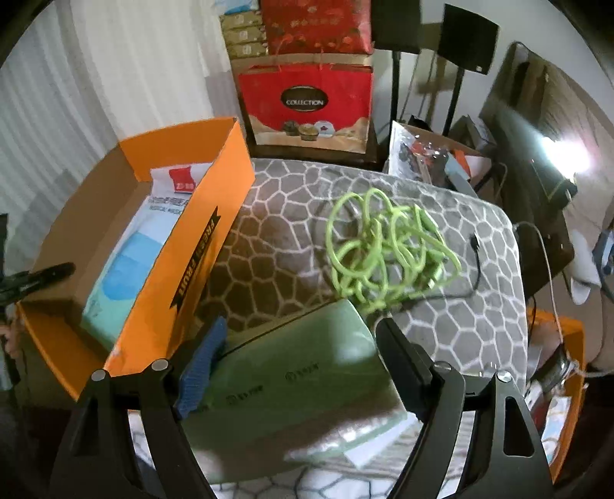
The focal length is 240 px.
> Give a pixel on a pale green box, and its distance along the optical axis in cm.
(295, 380), 9.6 cm
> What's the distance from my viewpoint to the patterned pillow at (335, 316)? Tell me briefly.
I'd need a view that shows the patterned pillow, and this one doesn't.
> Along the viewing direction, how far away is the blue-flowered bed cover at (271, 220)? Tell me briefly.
I can't see the blue-flowered bed cover here.
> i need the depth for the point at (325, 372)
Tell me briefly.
From the lens, the point at (325, 372) is about 9.8 cm away.
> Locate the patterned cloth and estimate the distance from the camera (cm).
(276, 238), 24.7 cm
